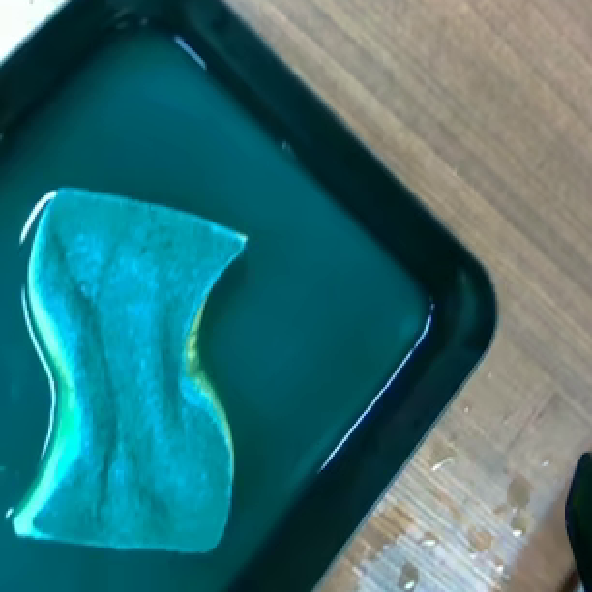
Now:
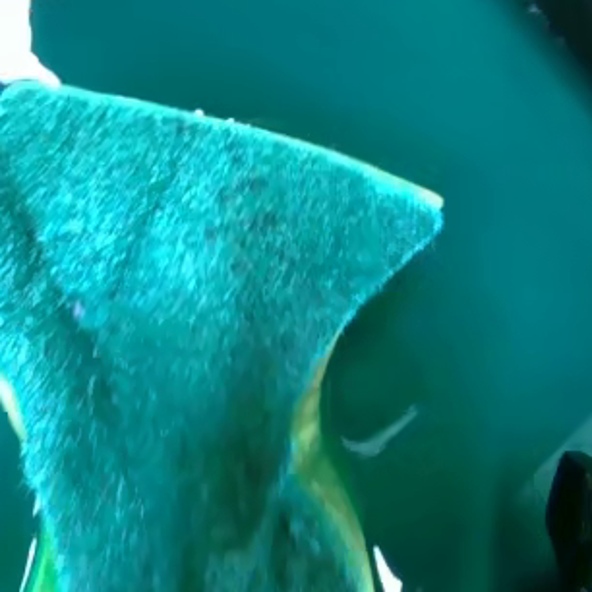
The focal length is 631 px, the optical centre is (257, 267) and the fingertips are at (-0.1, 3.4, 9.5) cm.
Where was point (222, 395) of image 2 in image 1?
[150, 321]
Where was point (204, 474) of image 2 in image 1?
[142, 355]
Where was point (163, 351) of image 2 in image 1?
[122, 303]
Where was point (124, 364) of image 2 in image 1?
[104, 311]
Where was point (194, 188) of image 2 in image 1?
[136, 231]
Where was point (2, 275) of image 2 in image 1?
[52, 270]
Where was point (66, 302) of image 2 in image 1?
[78, 284]
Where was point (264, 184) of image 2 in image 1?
[166, 229]
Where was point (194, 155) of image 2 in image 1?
[136, 218]
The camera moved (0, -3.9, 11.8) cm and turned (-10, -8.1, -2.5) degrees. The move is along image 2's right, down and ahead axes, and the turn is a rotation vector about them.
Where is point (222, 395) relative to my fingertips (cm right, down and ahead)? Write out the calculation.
Same point in image 1: (150, 321)
Lens distortion: small
Corrected for the turn = (150, 321) rotated by (10, 8.1, 2.5) degrees = (241, 208)
Disparity in y = 208 − 395 = -187 px
Pixels from centre = 208 − 267 = -59 px
Depth = (focal length × move down − pixels from centre × move ahead) / disparity = (631 × (-3.9) − (-59) × 11.8) / (-187) = (-2460.9 − (-696.2)) / (-187) = -1764.7 / (-187) = 9.4 cm
Right of the camera = (x − centre x) × depth / focal length = (222 − 257) × 9.4 / 631 = -0.5 cm
Down from the camera = (y − centre y) × depth / focal length = (395 − 267) × 9.4 / 631 = 1.9 cm
From the fingertips = (right, down, depth) − fingertips = (-0.5, 1.9, 9.4) − (-0.1, 3.4, 9.5) = (-0.4, -1.5, -0.1) cm
Between the fingers? maybe
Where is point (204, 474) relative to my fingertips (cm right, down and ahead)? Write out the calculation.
Same point in image 1: (142, 355)
Lens distortion: small
Corrected for the turn = (142, 355) rotated by (10, 8.1, 2.5) degrees = (232, 241)
Disparity in y = 241 − 474 = -233 px
Pixels from centre = 241 − 267 = -26 px
Depth = (focal length × move down − pixels from centre × move ahead) / disparity = (631 × (-3.9) − (-26) × 11.8) / (-233) = (-2460.9 − (-306.8)) / (-233) = -2154.1 / (-233) = 9.2 cm
Right of the camera = (x − centre x) × depth / focal length = (204 − 257) × 9.2 / 631 = -0.8 cm
Down from the camera = (y − centre y) × depth / focal length = (474 − 267) × 9.2 / 631 = 3.0 cm
From the fingertips = (right, down, depth) − fingertips = (-0.8, 3.0, 9.2) − (-0.1, 3.4, 9.5) = (-0.7, -0.4, -0.3) cm
Between the fingers? yes
